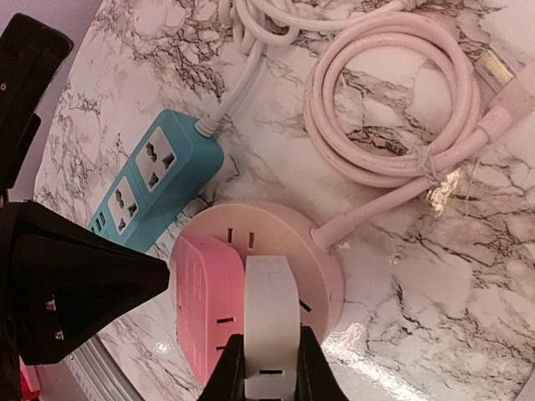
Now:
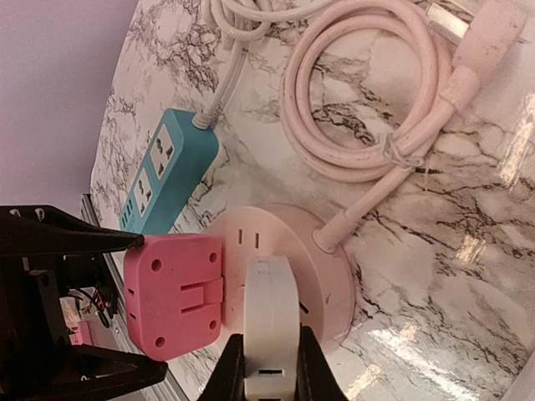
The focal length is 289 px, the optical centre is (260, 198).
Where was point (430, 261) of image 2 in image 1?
[468, 277]
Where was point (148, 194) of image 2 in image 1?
[131, 208]
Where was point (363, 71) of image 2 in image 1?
[407, 98]
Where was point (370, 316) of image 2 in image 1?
[410, 332]
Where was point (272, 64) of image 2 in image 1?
[300, 75]
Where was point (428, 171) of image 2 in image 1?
[468, 198]
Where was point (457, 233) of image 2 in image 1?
[491, 252]
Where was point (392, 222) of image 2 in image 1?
[434, 244]
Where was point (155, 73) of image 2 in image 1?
[130, 69]
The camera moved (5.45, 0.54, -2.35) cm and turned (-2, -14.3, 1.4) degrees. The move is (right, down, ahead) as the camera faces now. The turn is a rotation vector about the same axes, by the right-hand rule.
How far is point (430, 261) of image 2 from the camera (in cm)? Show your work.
Same point in image 1: (468, 277)
Lens distortion: too large to triangulate
Estimated depth ≈ 11.0 cm
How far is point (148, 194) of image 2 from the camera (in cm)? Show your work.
Same point in image 1: (131, 208)
Lens distortion: too large to triangulate
Estimated depth ≈ 23.6 cm
